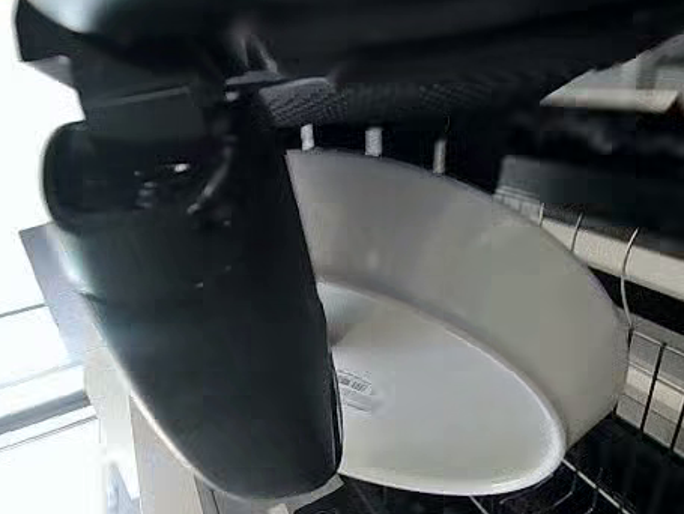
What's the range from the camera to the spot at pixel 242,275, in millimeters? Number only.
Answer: 59
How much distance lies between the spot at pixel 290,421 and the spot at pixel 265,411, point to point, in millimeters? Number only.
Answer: 6
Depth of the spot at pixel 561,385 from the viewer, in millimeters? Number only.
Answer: 119
